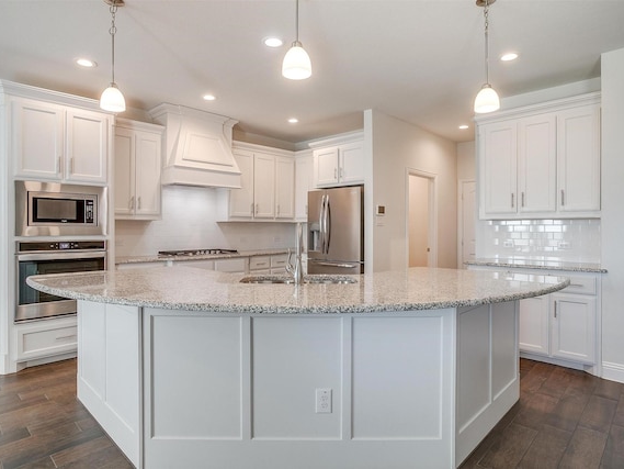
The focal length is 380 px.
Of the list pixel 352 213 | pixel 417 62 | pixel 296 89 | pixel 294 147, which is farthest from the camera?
pixel 294 147

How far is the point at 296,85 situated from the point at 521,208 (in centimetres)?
254

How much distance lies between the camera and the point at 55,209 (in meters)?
3.35

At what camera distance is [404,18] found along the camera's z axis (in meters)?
2.57

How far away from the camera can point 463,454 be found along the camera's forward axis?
6.41 feet

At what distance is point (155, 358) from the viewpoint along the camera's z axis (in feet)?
5.96

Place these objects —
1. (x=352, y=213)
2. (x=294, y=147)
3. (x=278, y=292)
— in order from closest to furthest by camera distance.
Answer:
(x=278, y=292) < (x=352, y=213) < (x=294, y=147)

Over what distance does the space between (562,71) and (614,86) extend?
1.64 feet

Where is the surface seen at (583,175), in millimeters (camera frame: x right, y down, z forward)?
(2445, -533, 3492)

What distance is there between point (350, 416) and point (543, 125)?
11.1 feet

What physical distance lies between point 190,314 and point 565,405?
2576 millimetres

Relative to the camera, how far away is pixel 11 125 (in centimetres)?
310

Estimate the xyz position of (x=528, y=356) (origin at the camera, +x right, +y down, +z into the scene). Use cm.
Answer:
(203, 115, 364)

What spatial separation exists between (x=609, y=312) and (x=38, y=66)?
5139mm

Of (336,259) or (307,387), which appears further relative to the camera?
(336,259)

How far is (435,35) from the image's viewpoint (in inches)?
110

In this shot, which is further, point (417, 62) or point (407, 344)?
point (417, 62)

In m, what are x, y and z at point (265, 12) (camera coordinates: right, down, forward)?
(-0.30, -1.44, 2.47)

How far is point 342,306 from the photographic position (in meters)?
1.47

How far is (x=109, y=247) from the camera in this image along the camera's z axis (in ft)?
12.0

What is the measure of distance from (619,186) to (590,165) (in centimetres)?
44

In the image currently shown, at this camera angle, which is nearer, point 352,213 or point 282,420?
point 282,420

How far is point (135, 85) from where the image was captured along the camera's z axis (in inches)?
143
